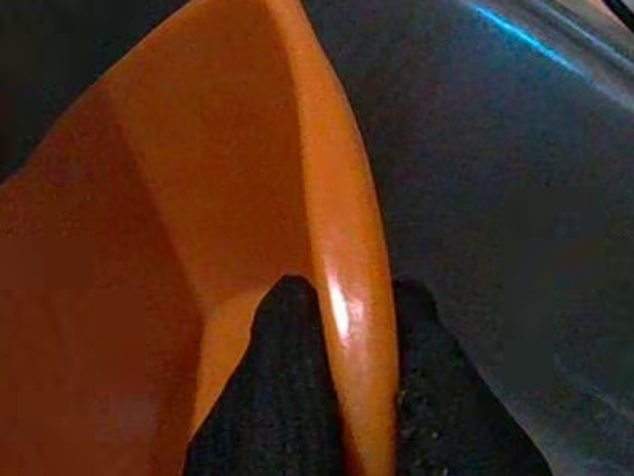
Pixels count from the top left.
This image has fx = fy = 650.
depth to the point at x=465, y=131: 275 mm
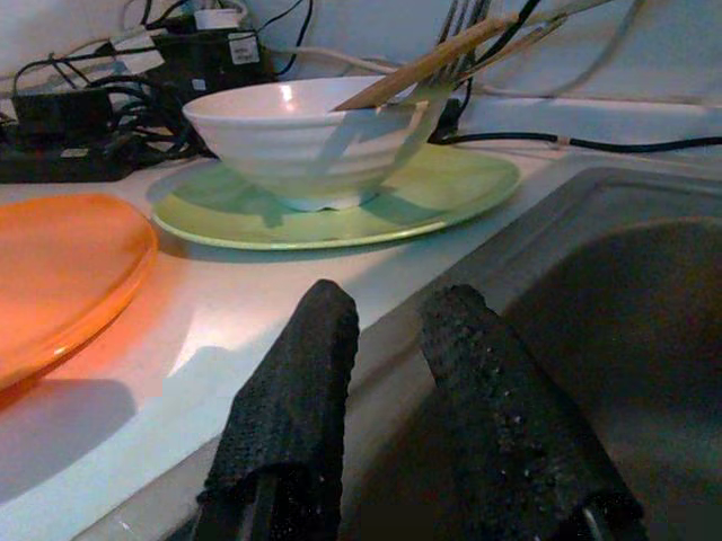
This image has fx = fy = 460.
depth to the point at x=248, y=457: 60 mm
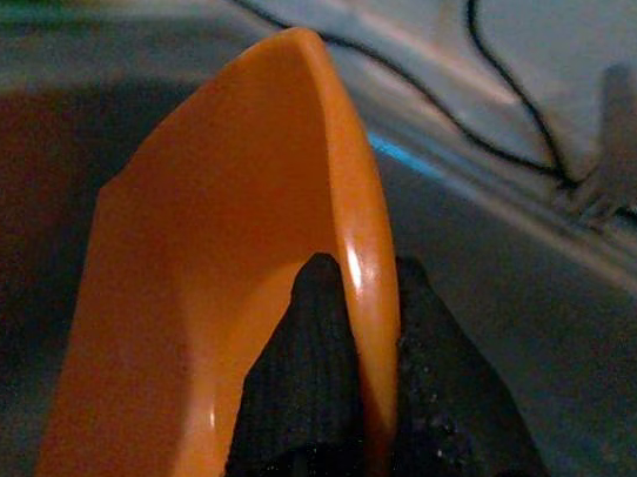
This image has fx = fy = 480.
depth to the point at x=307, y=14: 339 mm
